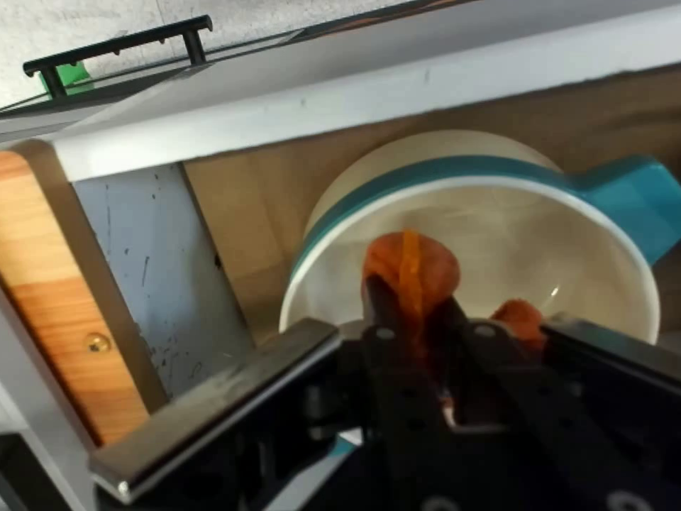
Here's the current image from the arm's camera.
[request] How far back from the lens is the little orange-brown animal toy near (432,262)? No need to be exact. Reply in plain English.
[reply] The photo places the little orange-brown animal toy near (432,262) at a depth of 16 cm.
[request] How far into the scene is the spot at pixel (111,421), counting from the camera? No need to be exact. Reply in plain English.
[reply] In camera coordinates, the spot at pixel (111,421) has a depth of 17 cm.
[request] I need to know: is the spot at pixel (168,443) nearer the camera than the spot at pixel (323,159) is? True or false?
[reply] true
